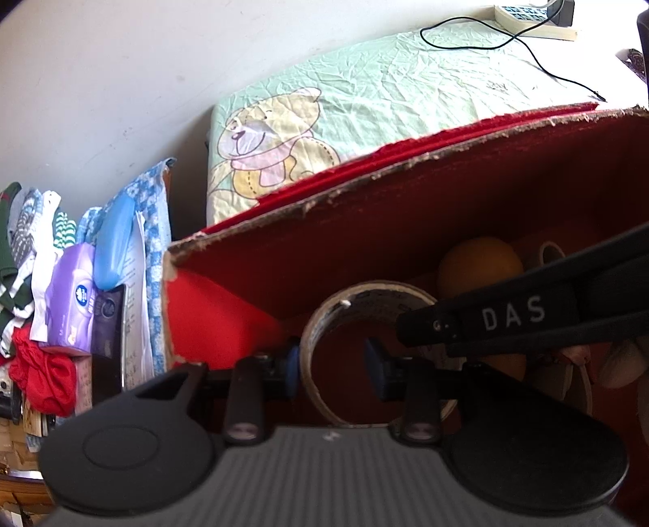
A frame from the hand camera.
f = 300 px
<question>Is it the case that the orange ball at [479, 264] is closer to the camera than the green bear-print cloth at [365, 101]? Answer yes or no.</question>
<answer>Yes.</answer>
<question>Between the red box at [406, 227] and the point at [149, 144], which is at greater depth?</question>
<answer>The point at [149, 144].</answer>
<question>Are the camera and the small white tape roll at [550, 251] separated by more than 30 centimeters? Answer yes or no.</question>
<answer>No.</answer>
